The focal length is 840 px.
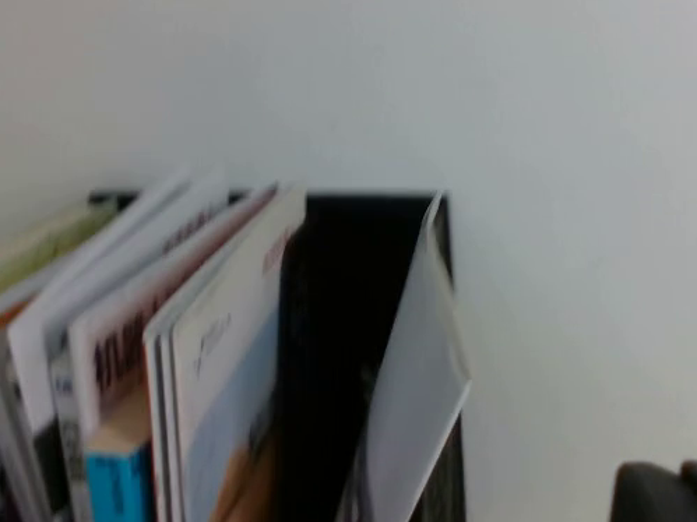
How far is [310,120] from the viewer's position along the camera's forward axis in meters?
0.559

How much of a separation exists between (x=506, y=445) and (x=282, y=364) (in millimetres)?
196

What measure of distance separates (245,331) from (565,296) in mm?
232

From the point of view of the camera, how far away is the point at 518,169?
537 mm

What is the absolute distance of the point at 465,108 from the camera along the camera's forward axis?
531 millimetres

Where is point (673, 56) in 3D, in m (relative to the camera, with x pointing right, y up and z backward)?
(0.185, 0.116, -0.492)

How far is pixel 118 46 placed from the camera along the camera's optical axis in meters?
0.574

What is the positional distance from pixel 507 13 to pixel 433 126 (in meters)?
0.079

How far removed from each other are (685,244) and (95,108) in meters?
0.402

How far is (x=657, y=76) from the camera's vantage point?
1.634 feet

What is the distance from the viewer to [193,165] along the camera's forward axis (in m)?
0.592

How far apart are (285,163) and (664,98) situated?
23.9cm

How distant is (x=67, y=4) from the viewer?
0.573 metres

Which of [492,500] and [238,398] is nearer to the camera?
[238,398]

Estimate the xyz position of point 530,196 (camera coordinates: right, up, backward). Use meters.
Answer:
(0.115, 0.041, -0.542)

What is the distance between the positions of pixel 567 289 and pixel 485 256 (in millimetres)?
58

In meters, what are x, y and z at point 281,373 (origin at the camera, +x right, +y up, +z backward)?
(-0.041, -0.069, -0.514)

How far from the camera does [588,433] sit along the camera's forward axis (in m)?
0.592

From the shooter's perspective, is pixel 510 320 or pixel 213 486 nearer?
pixel 213 486

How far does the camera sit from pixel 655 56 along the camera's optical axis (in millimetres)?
495
